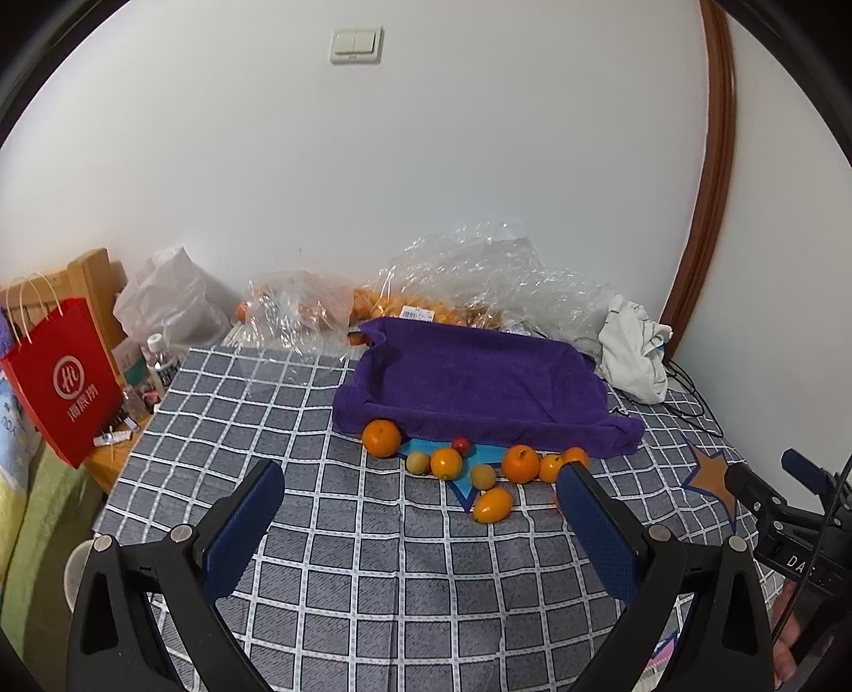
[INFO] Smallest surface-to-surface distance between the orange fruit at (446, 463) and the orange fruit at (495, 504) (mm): 35
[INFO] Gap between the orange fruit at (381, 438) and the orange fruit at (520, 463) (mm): 110
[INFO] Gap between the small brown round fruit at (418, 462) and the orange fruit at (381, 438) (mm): 17
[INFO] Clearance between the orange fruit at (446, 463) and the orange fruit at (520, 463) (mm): 44
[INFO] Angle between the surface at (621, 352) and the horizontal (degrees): 63
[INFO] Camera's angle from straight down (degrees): 57
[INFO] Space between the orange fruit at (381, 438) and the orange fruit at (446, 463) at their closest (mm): 38
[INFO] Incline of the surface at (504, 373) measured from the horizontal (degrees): 2
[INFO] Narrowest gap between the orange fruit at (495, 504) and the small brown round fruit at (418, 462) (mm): 61
